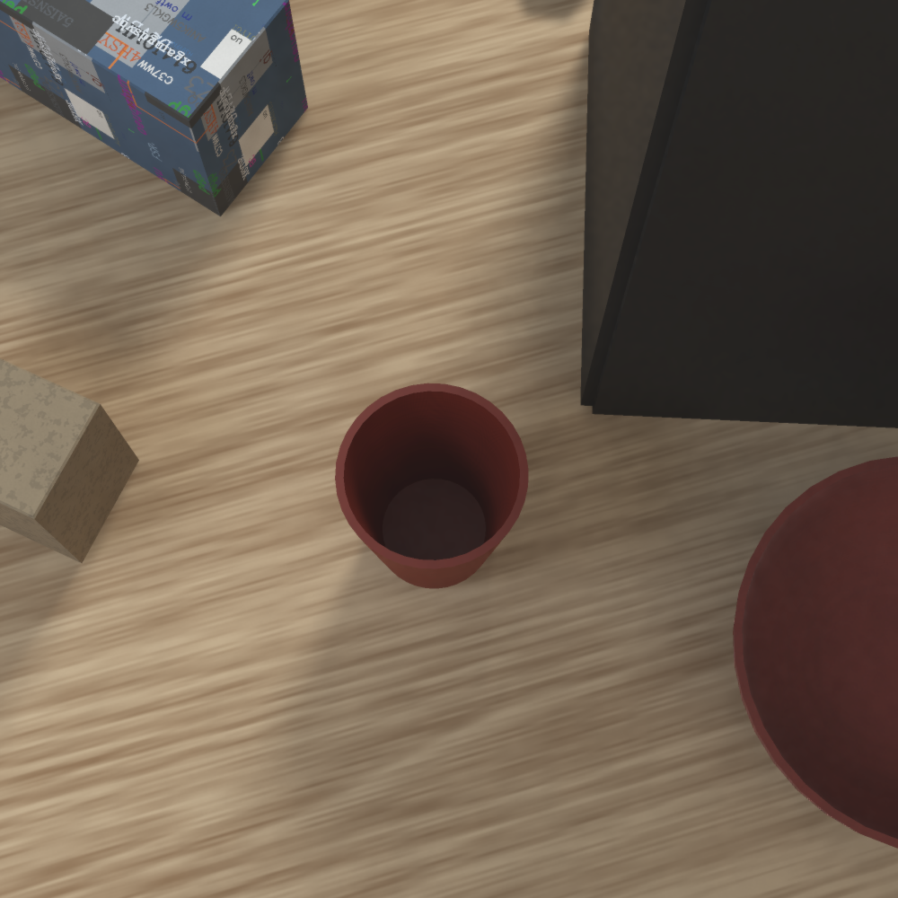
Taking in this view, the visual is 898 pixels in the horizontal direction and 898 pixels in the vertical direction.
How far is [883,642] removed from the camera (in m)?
0.559

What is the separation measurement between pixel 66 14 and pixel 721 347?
27.9cm

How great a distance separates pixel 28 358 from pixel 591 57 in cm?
27.0

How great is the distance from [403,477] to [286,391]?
6.5 cm

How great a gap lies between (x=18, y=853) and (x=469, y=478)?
220 mm

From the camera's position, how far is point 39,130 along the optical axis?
631mm

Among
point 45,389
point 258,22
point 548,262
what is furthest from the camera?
point 548,262

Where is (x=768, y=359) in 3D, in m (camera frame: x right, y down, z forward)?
(0.116, -0.032, 0.525)

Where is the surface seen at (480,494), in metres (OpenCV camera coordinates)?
(0.013, 0.018, 0.568)

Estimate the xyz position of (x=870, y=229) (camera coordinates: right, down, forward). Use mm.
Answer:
(123, -64, 423)

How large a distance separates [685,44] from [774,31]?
0.073ft

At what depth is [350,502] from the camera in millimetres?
505

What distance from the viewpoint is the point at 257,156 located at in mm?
615

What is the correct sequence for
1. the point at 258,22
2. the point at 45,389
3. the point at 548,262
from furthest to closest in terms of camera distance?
the point at 548,262
the point at 258,22
the point at 45,389

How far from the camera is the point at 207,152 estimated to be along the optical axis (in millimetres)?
571

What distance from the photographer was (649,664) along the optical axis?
560mm

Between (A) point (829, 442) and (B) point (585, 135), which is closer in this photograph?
(A) point (829, 442)

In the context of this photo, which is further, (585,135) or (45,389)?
(585,135)

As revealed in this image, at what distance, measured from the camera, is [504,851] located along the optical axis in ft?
1.770

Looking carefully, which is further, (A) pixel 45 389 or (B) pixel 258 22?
(B) pixel 258 22

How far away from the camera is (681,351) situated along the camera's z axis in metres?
0.521

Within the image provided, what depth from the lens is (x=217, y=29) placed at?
554mm

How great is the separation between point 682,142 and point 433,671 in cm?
25.4
